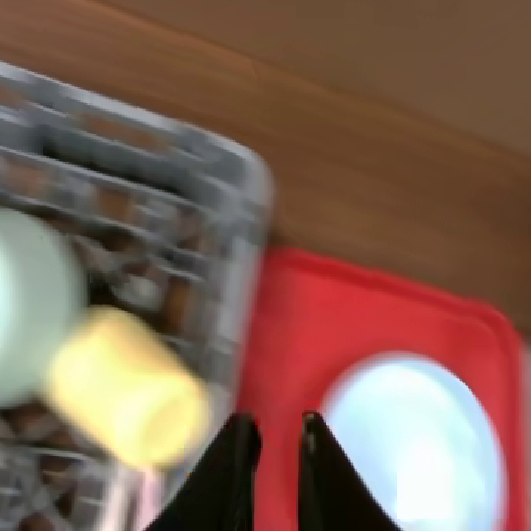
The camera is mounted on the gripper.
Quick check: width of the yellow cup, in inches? Approximately 2.4 inches.
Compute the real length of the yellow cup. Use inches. Approximately 3.7 inches.
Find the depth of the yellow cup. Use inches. Approximately 9.9 inches.
